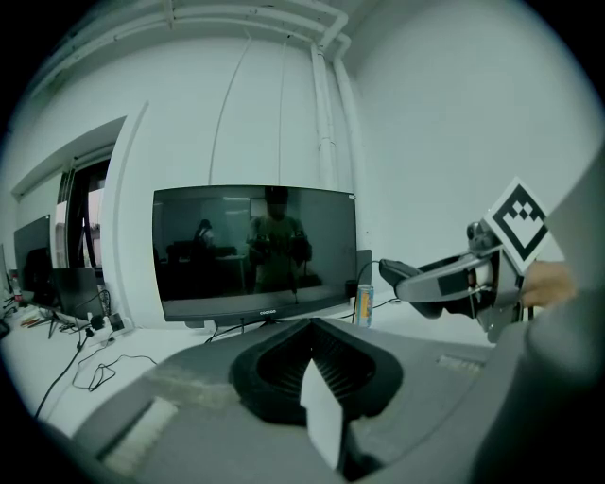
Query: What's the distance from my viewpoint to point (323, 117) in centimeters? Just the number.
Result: 58.3
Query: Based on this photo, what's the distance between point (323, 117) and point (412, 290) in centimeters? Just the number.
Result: 82.8
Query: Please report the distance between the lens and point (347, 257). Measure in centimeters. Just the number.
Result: 45.6
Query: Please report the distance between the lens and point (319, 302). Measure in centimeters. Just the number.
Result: 42.9
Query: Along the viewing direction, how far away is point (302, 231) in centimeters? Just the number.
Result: 40.2
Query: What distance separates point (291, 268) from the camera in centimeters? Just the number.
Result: 39.5
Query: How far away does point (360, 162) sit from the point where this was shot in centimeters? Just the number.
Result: 66.9
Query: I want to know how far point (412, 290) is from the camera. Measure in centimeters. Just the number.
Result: 12.6
